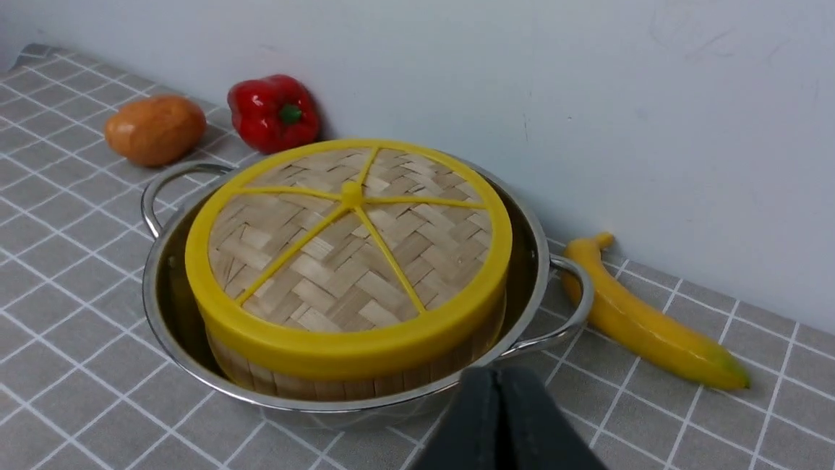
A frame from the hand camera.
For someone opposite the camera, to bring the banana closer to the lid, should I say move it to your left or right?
right
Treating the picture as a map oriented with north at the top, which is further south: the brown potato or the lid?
the lid
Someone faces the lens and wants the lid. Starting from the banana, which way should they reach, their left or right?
right
